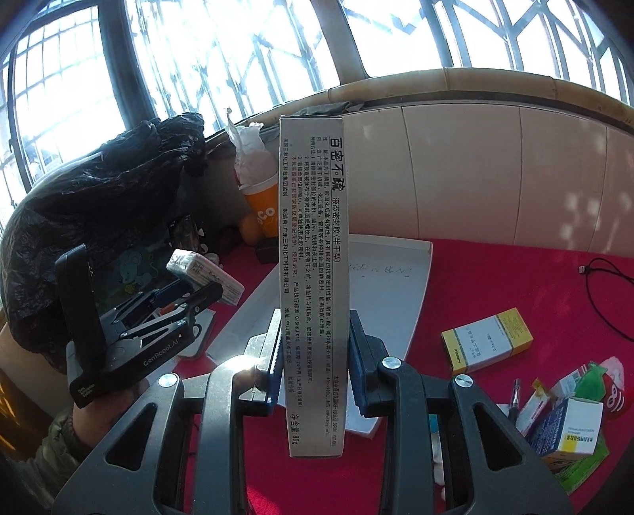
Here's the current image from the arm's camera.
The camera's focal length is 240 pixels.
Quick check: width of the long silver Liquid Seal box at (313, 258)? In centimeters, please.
2.6

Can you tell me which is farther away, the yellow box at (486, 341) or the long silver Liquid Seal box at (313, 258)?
yellow box

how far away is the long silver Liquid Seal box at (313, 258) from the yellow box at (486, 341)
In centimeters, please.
25.8

